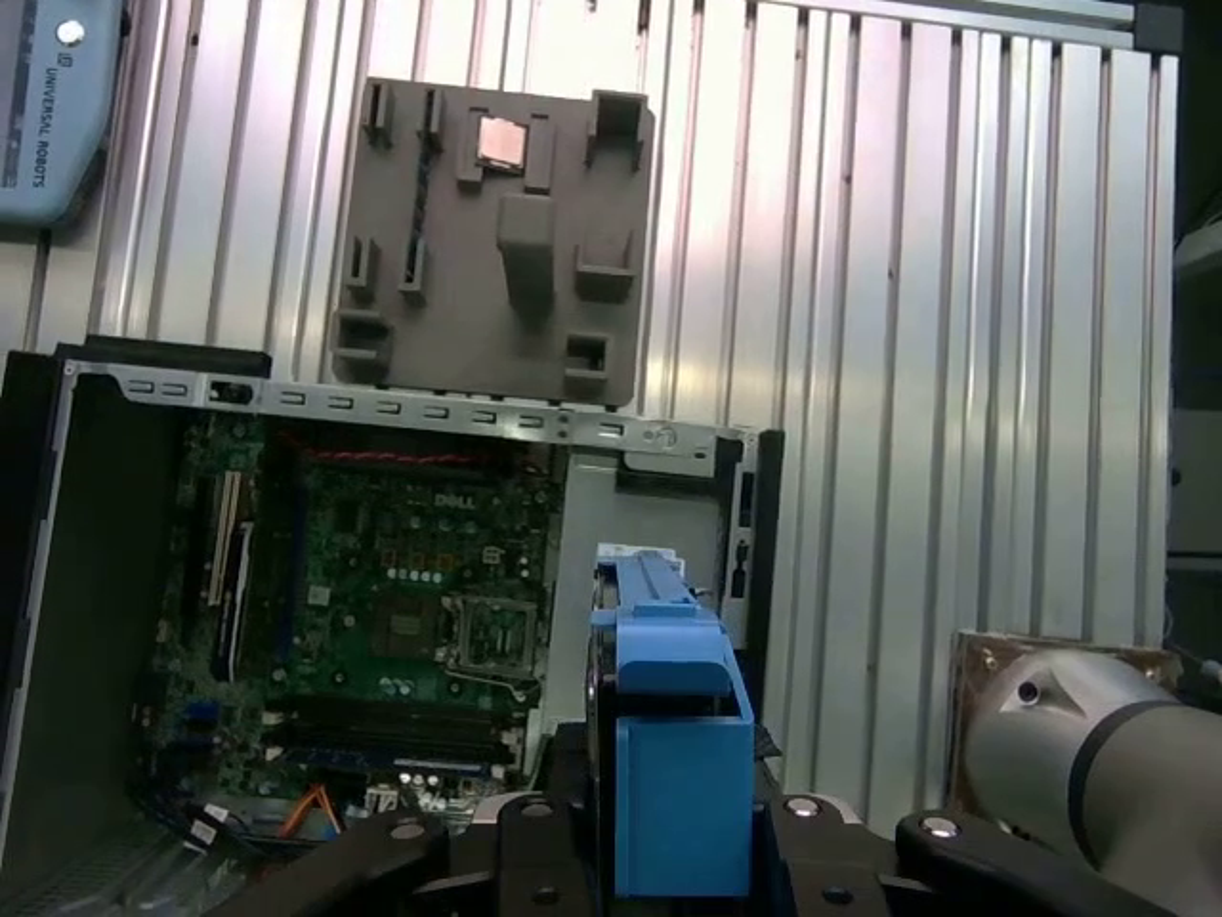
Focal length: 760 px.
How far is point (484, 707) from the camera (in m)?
0.49
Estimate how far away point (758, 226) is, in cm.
55.2
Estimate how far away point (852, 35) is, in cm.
57.0
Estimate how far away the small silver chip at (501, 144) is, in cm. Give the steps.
True span ≈ 3.5 cm
Endpoints: (499, 169), (504, 120)
Span in the image = √((504 − 499)² + (169 − 120)²) = 49 px
Distance = focal length × true span / span in the image = 760 × 3.5 / 49 = 54.3 cm
